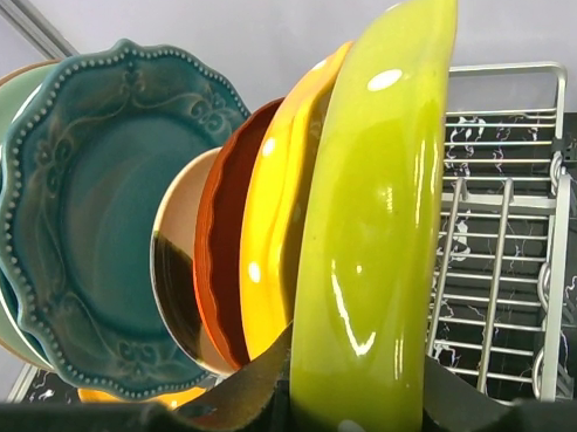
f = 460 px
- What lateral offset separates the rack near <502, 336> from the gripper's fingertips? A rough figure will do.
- right by 16 centimeters
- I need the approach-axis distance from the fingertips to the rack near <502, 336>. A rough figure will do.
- 16 centimeters
